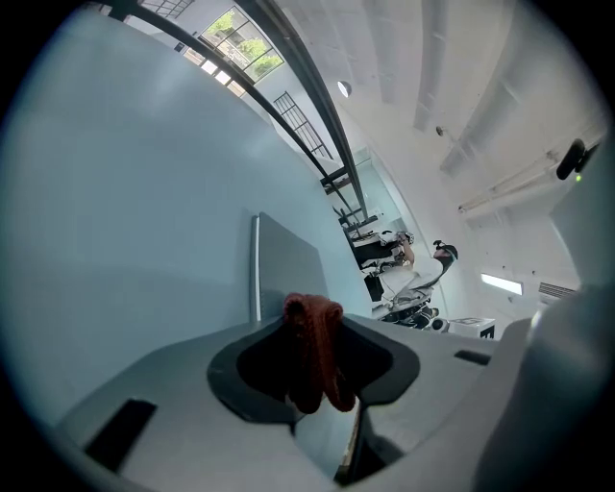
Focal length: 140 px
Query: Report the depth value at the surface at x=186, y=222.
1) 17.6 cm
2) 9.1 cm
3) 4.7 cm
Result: 2
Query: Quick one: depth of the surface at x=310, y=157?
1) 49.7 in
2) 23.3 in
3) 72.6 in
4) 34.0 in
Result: 4
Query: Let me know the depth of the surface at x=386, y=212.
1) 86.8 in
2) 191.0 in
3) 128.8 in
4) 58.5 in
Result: 2
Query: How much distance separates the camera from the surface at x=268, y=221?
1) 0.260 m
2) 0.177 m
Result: 2
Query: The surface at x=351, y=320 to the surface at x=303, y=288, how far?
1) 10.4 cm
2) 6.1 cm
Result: 1
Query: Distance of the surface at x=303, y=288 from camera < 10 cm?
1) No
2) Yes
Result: 1
